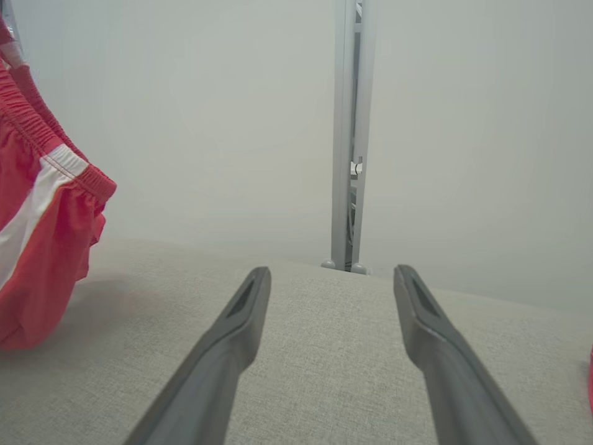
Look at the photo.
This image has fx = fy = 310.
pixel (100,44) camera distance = 0.825 m
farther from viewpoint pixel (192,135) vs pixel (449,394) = pixel (192,135)
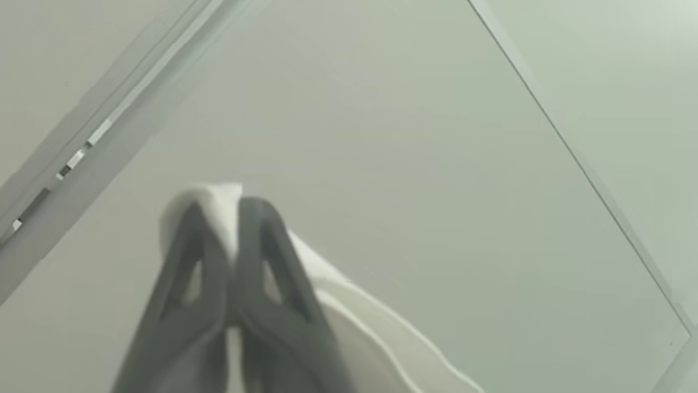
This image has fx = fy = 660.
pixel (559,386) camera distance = 0.998 m
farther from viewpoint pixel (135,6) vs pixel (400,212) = pixel (400,212)
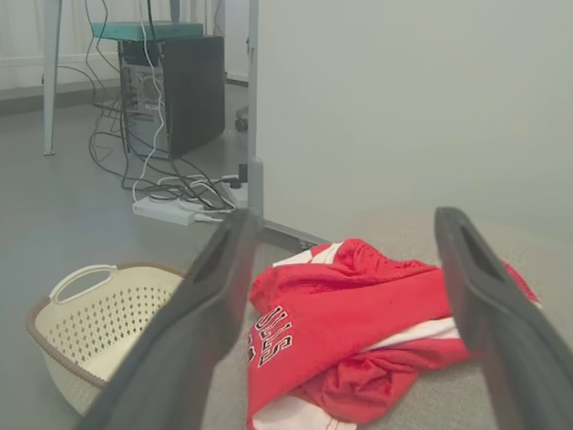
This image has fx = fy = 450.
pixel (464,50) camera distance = 0.726 m
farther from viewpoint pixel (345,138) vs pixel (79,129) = pixel (79,129)
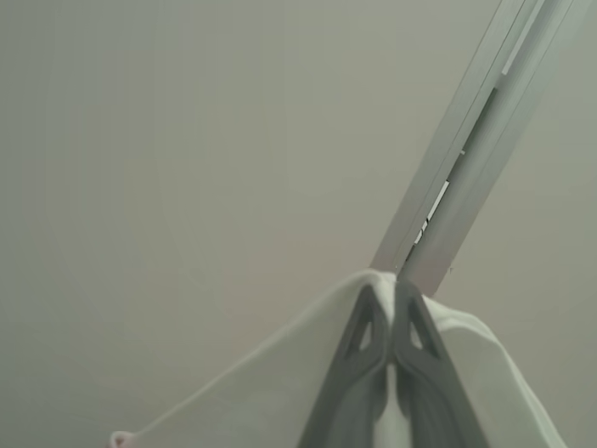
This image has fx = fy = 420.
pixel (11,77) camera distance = 0.309 m
